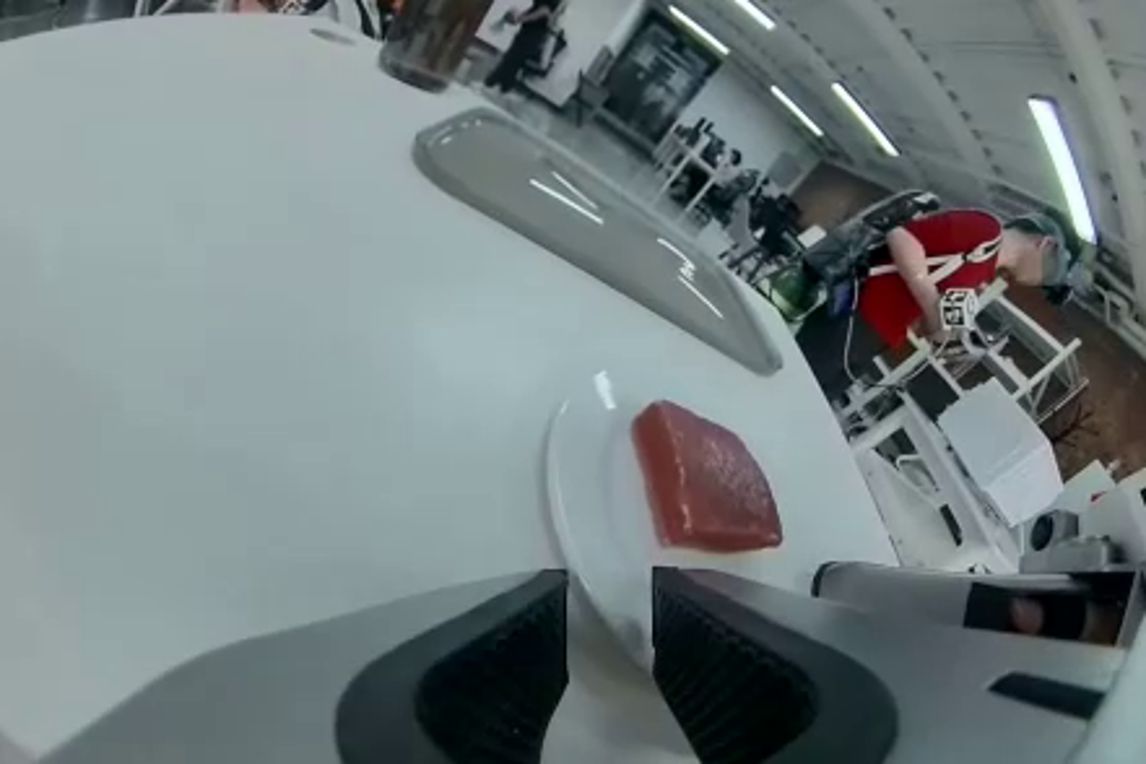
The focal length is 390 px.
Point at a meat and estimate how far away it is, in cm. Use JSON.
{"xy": [705, 482], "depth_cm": 14.9}
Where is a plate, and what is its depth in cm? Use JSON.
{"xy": [578, 466], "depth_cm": 13.8}
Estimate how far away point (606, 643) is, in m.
0.100
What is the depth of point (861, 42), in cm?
279.5
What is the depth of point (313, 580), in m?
0.069
